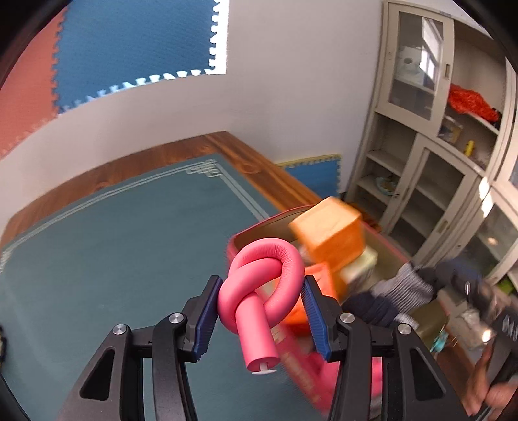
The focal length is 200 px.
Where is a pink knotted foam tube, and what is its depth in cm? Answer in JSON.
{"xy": [267, 259], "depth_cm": 11.8}
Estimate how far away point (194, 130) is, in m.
0.597
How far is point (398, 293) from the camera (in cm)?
15.9
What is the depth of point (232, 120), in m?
0.649
